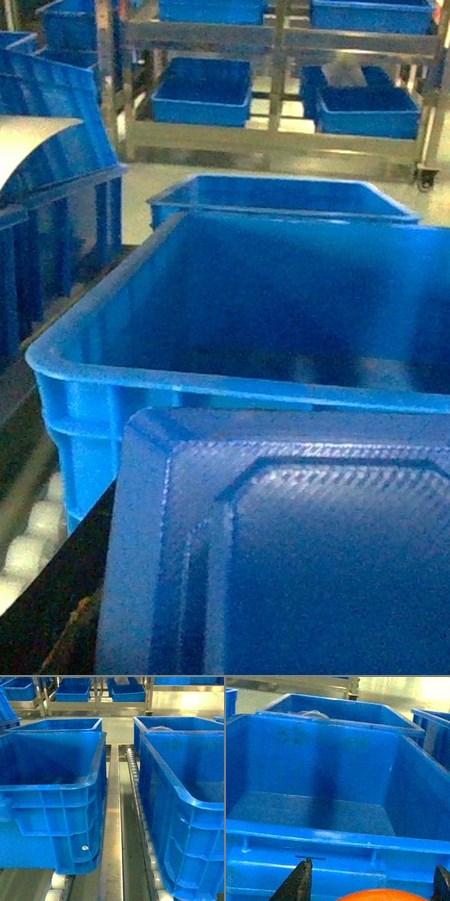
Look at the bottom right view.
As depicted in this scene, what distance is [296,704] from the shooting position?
983mm

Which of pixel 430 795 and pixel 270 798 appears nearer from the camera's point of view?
pixel 430 795

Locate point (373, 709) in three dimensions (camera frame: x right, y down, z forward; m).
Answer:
(0.119, -0.268, 1.022)

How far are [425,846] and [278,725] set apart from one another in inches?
17.56

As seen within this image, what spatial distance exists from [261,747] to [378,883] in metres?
0.45

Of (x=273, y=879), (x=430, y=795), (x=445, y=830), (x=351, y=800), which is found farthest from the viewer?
(x=351, y=800)

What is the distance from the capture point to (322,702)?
0.99 m

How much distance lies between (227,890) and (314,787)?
1.438 feet

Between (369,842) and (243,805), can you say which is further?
(243,805)

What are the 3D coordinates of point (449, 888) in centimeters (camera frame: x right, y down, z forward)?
(3.1, 2.7, 8.1)

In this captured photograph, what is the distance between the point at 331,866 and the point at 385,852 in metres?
0.04

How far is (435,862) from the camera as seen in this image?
0.654ft

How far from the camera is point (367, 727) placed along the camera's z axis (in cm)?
59.4

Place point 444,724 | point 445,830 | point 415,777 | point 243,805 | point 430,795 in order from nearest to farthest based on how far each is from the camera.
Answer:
point 445,830
point 430,795
point 415,777
point 243,805
point 444,724

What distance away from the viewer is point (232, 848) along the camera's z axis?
187 millimetres

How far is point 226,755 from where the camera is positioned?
47.0 cm

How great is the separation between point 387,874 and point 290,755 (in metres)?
0.44

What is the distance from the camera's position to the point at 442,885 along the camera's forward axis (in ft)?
0.28

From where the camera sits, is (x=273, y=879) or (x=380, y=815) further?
(x=380, y=815)

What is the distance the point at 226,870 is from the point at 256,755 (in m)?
0.43

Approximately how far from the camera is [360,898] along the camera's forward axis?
7.0 centimetres

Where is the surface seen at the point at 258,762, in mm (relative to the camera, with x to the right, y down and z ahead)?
(-156, -52, 590)

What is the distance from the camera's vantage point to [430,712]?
102.7cm
